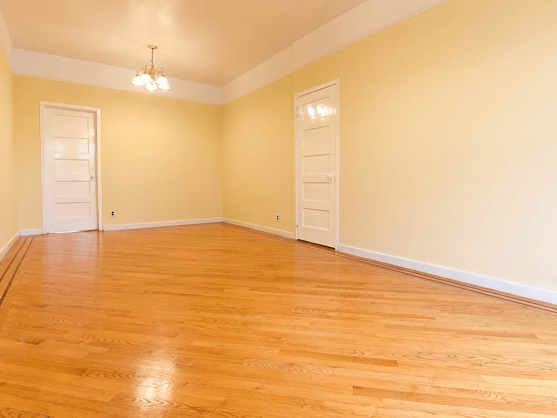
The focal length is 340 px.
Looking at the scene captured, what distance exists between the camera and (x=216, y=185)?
7501mm

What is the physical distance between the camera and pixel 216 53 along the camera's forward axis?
5.44 m

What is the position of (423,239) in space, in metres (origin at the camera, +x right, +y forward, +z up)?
(1.45, 3.33, -0.30)

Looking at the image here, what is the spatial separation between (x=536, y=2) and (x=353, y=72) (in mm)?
1901

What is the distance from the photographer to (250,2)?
3938 mm

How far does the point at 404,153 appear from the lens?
11.4 ft

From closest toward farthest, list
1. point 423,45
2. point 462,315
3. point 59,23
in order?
point 462,315, point 423,45, point 59,23

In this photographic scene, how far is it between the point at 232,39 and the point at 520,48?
3.70m

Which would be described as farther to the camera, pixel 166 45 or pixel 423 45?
pixel 166 45

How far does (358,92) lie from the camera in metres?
4.02

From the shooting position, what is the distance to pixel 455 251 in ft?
10.0

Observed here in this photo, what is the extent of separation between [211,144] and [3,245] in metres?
4.21

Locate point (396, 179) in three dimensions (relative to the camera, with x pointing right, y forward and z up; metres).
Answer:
(1.26, 3.58, 0.31)

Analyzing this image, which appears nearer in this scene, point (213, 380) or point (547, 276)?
point (213, 380)

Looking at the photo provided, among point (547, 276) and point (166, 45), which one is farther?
point (166, 45)

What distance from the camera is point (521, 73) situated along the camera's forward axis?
254 centimetres

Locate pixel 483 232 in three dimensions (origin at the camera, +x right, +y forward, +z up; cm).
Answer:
(174, 283, -20)

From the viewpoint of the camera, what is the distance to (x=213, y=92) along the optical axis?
728 centimetres

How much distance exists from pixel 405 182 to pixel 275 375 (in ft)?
8.44

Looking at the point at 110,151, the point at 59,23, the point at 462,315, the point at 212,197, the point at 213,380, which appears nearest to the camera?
the point at 213,380

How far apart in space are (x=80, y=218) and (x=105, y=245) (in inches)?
67.7

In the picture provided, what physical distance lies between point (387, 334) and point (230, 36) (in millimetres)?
4486

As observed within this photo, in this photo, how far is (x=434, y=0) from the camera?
124 inches
